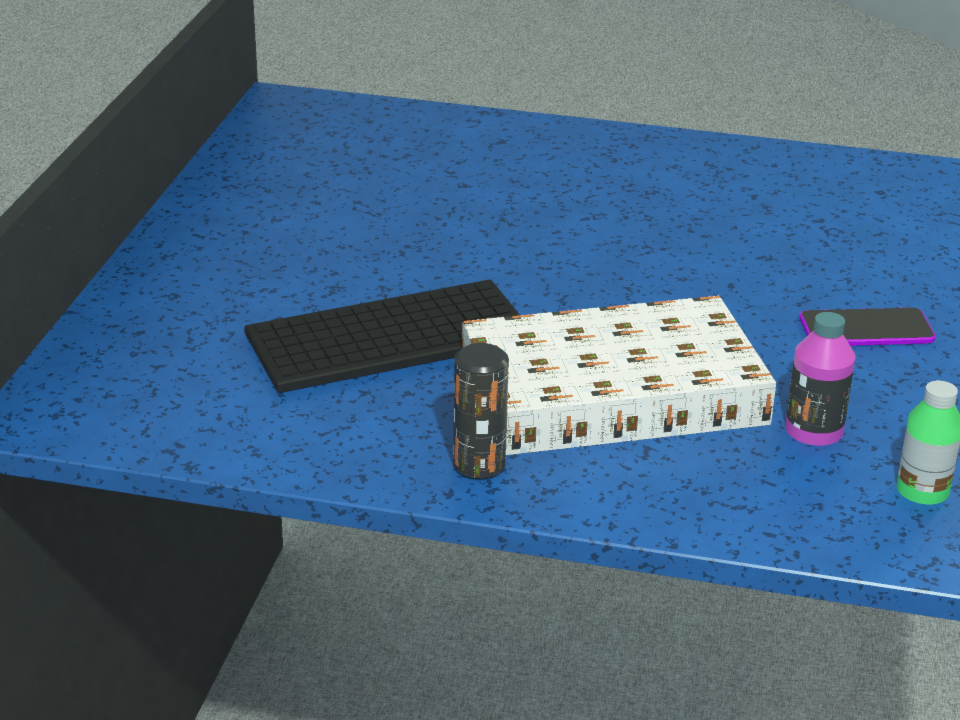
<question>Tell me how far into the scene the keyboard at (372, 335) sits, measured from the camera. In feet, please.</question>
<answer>Approximately 6.5 feet.</answer>
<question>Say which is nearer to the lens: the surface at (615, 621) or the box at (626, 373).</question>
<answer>The box at (626, 373).</answer>
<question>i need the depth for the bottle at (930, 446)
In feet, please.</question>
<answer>Approximately 5.6 feet.</answer>
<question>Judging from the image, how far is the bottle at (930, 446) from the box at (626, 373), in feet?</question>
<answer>Approximately 1.0 feet.</answer>
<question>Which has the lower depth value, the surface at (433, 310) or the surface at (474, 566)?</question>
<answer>The surface at (433, 310).</answer>
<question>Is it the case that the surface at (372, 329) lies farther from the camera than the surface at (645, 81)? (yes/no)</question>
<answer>No.</answer>
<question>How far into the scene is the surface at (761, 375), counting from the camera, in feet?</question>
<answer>Approximately 6.0 feet.</answer>
